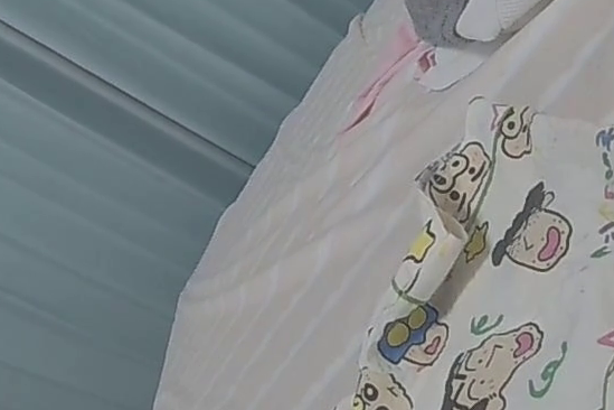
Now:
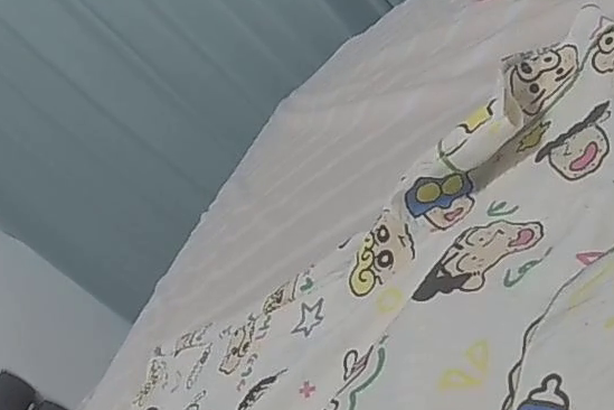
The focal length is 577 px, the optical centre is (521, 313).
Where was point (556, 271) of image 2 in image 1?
[586, 364]
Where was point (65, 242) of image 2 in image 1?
out of view
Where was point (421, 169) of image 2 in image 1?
[385, 315]
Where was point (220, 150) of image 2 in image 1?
[136, 362]
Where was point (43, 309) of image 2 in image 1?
out of view
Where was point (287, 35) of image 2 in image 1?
[162, 228]
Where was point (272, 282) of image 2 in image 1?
out of view
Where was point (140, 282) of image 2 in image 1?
out of view
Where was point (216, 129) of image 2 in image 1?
[124, 343]
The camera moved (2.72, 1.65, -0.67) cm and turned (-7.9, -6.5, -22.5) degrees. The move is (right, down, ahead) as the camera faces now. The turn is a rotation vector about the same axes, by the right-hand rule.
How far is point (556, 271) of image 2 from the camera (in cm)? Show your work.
In image 1: (586, 364)
Lens distortion: small
Corrected for the turn = (586, 364) rotated by (7.9, 6.5, 22.5) degrees = (642, 321)
Disparity in x = 642 − 556 = 86 px
Pixels from centre = 642 − 521 = 121 px
Depth = (focal length × move right − pixels from centre × move ahead) / disparity = (577 × 2.72 − 121 × (-0.67)) / 86 = (1569.44 − (-81.07)) / 86 = 1650.51 / 86 = 19.2 cm
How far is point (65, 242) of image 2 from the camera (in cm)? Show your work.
In image 1: out of view, so can't triangulate
Estimated depth ≈ 179.9 cm
